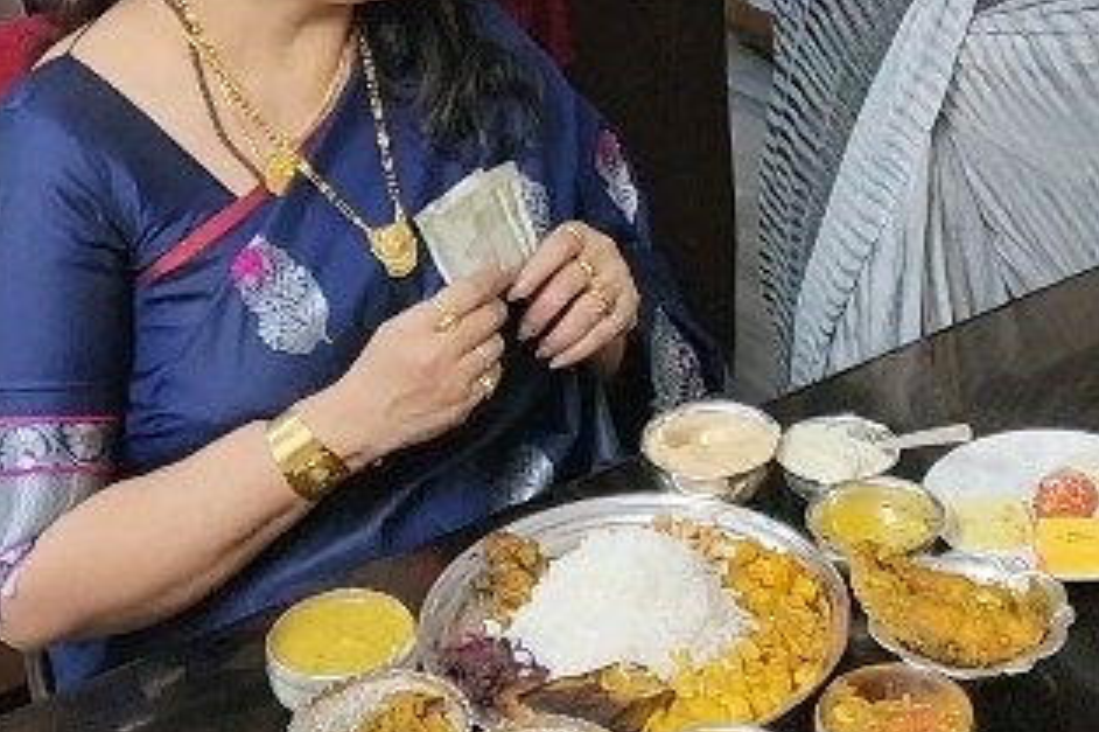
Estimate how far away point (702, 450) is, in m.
1.386
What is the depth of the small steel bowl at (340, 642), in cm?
121.7
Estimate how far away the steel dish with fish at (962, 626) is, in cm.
121.9
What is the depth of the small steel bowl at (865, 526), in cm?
131.8
